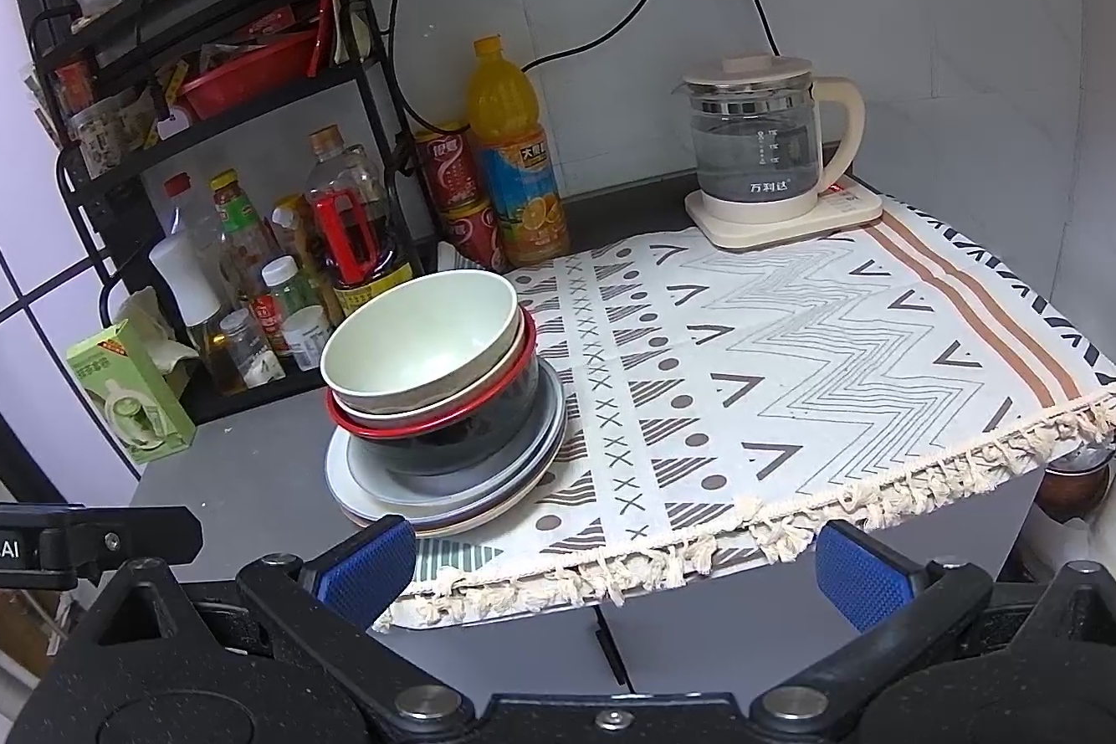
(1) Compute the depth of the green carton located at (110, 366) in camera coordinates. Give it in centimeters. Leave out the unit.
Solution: 51.7
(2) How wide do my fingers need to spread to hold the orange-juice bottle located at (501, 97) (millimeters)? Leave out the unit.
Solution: 79
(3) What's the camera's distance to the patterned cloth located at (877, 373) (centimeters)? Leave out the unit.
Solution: 49.1
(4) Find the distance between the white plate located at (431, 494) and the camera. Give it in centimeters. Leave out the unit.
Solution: 41.3
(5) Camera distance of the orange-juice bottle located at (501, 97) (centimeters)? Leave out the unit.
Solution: 63.3
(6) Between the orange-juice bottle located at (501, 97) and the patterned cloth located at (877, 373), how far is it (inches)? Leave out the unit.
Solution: 18.9
